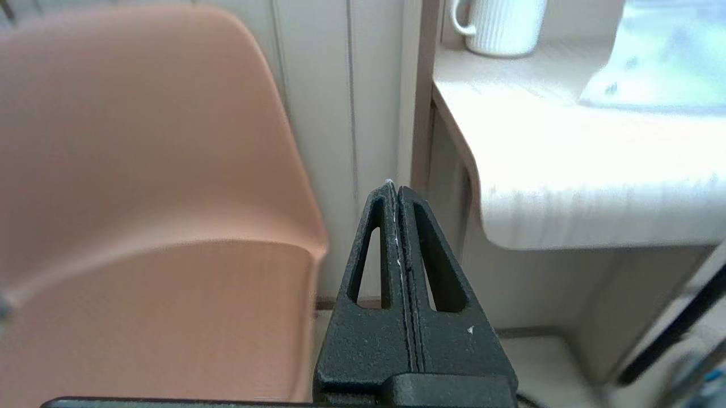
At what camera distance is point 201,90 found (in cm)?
55.5

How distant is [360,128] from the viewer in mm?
686

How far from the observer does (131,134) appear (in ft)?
1.909

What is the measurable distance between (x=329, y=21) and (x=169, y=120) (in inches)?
11.47

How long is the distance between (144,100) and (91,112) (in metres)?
0.081

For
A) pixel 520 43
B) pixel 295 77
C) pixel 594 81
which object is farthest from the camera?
pixel 295 77

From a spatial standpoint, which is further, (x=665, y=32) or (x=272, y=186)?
(x=272, y=186)

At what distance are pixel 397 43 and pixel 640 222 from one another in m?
0.420

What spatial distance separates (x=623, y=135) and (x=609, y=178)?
4.2 centimetres

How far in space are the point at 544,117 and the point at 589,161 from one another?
0.236 ft

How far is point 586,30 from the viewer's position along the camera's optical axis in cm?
55.3

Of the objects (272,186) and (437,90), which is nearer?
(437,90)

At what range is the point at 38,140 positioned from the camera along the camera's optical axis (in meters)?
0.557

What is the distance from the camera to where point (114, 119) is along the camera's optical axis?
0.563m

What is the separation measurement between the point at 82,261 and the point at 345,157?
51.2cm

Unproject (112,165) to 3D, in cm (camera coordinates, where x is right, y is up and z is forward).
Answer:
(-41.4, 7.2, 60.6)

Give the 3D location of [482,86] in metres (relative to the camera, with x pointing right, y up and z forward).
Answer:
(0.133, 0.137, 0.410)

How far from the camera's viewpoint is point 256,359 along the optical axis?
20.36 inches

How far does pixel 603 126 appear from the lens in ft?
1.047

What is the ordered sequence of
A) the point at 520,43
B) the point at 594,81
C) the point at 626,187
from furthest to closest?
the point at 520,43 → the point at 594,81 → the point at 626,187

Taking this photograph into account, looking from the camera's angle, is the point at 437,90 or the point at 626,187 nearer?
the point at 626,187

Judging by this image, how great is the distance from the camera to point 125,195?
64.4 centimetres

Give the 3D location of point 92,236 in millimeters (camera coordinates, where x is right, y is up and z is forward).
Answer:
(-482, -49, 653)
